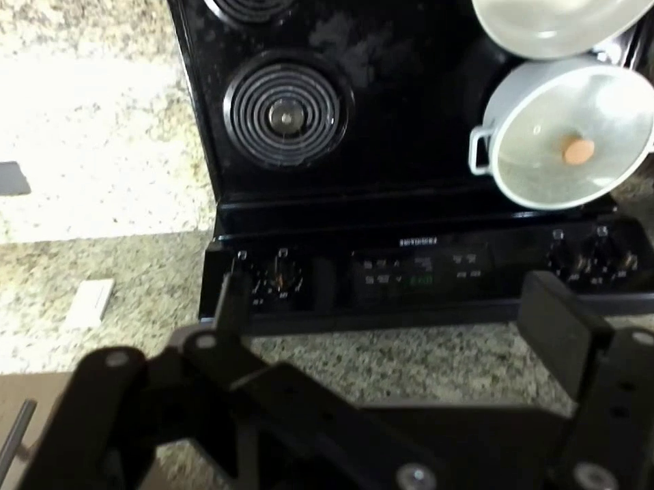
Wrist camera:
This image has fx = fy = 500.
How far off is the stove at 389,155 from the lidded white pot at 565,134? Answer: Roughly 0.291 meters.
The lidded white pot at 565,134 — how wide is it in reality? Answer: Roughly 0.241 meters.
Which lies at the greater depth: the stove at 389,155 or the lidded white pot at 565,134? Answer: The stove.
